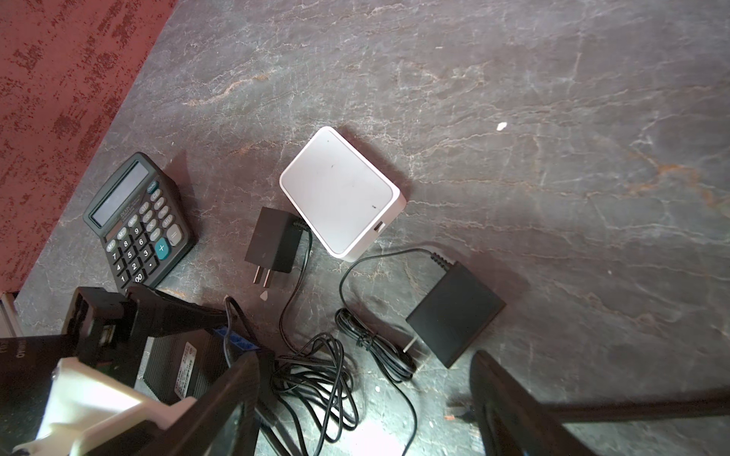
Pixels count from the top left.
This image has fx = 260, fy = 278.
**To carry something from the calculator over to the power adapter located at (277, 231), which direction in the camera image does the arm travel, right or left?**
right

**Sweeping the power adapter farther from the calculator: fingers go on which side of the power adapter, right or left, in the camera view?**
left

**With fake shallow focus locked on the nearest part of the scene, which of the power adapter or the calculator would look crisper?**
the power adapter

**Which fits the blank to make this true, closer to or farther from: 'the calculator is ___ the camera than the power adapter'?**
farther from

